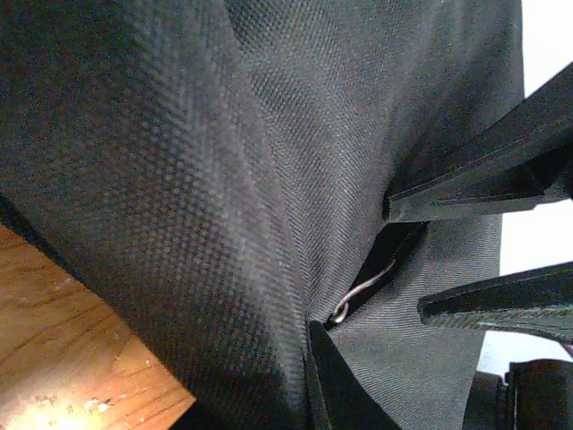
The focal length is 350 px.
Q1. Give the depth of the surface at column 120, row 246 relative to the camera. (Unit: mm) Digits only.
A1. 68

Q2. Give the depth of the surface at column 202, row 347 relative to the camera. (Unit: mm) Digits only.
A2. 69

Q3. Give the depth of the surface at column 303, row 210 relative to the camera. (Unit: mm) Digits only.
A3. 104

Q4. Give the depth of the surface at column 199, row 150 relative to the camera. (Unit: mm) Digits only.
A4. 66

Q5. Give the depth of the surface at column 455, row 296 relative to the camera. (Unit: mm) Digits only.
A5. 93

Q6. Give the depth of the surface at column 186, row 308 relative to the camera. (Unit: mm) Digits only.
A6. 69

